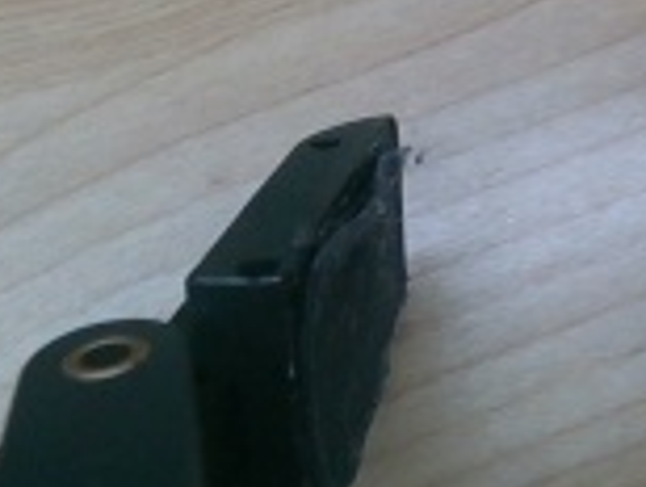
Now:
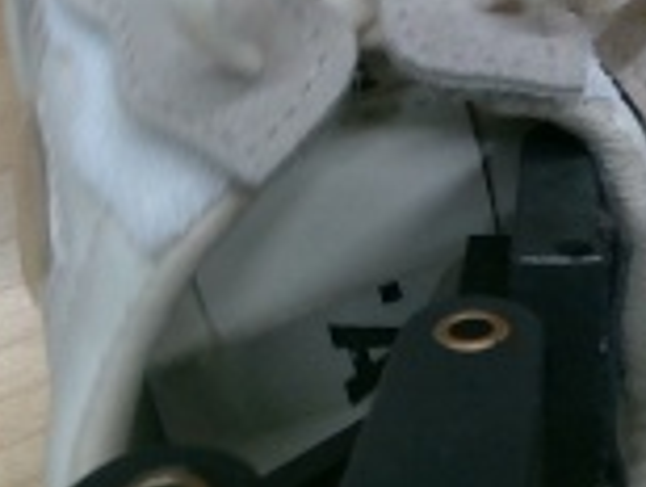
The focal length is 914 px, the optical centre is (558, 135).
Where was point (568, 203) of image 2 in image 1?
on the gripper
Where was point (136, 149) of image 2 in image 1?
out of view
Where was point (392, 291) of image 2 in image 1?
out of view
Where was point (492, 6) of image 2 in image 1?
out of view
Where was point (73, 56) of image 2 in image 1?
out of view
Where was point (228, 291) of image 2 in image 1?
out of view
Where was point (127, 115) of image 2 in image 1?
out of view
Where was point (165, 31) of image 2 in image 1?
out of view
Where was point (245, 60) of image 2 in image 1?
out of view
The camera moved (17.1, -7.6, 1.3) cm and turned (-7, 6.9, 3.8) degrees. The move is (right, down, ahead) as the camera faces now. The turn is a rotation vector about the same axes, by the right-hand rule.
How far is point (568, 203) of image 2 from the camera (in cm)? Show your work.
Match in image 1: it moves with the camera, so can't triangulate
Depth ≈ 8.4 cm
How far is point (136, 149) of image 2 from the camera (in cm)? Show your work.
Match in image 1: out of view, so can't triangulate
Depth ≈ 8.8 cm
